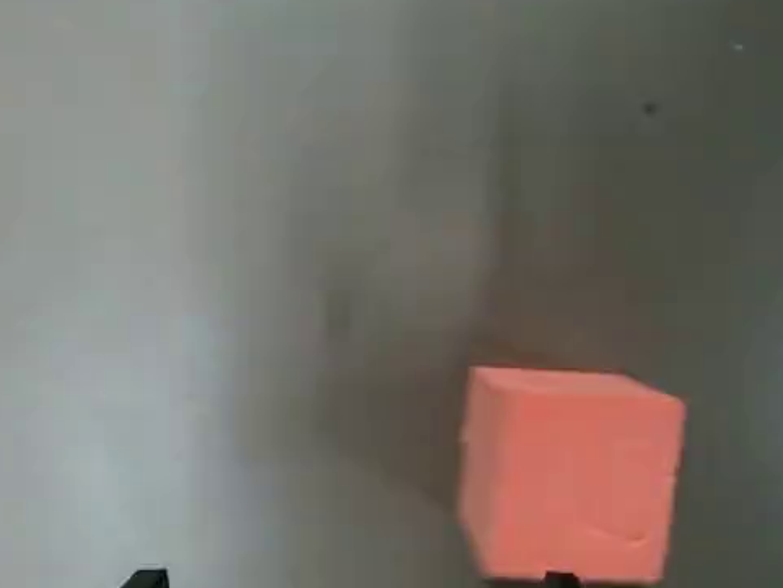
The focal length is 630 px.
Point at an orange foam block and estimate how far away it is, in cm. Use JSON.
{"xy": [573, 453], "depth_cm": 19.9}
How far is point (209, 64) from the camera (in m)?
0.232
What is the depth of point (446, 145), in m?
0.240
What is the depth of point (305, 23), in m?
0.231
